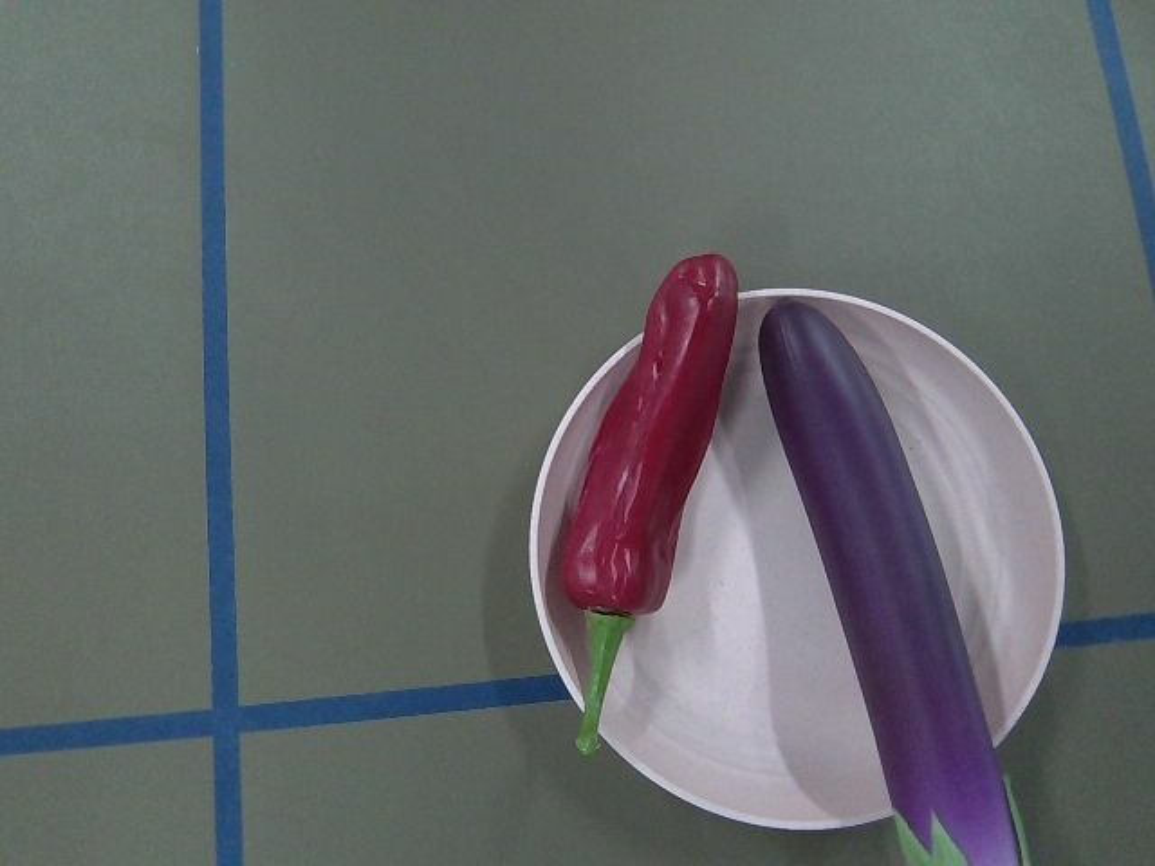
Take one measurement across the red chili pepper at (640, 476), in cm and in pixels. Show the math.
Actual size ≈ 14.8 cm
Edge pixels: (591, 650), (704, 254)
Size in the image = √((704 − 591)² + (650 − 254)²) = 412 px
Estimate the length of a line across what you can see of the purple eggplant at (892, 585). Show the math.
Actual size ≈ 3.7 cm
Edge pixels: (837, 603), (942, 571)
Size in the image = √((942 − 837)² + (603 − 571)²) = 110 px
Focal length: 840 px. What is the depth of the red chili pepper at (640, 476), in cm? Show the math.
Depth = focal length × actual size / size in the image = 840 × 14.8 / 412 = 30.2 cm
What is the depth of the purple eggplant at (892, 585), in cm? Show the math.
Depth = focal length × actual size / size in the image = 840 × 3.7 / 110 = 28.3 cm
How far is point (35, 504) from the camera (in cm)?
33.4
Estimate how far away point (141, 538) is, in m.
0.33
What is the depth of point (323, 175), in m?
0.36
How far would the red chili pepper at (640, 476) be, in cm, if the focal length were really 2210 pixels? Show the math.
Depth = focal length × actual size / size in the image = 2210 × 14.8 / 412 = 79.4 cm
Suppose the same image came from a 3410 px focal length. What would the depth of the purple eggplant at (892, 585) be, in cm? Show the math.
Depth = focal length × actual size / size in the image = 3410 × 3.7 / 110 = 114.7 cm
